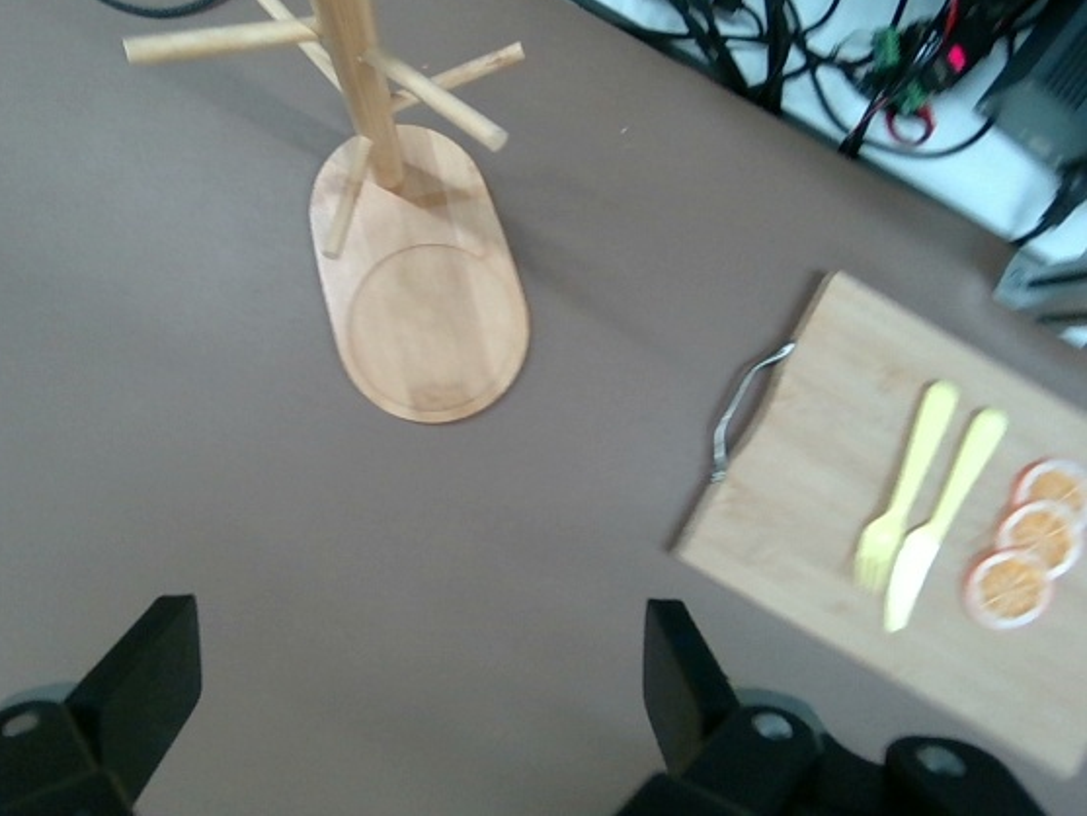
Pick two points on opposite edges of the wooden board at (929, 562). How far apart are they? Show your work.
Actual size ~ 23.8 cm
Opposite edges: (869, 665), (1033, 386)
Apparent size = sqrt((1033 - 869)**2 + (665 - 386)**2) = 324 px
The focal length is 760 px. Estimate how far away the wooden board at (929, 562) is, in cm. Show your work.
Distance = focal length * actual size / apparent size = 760 * 23.8 / 324 = 55.8 cm
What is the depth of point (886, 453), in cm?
54.4
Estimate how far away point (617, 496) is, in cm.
55.3
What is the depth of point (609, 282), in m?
0.559
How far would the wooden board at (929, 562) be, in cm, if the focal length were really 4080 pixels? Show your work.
Distance = focal length * actual size / apparent size = 4080 * 23.8 / 324 = 299.7 cm
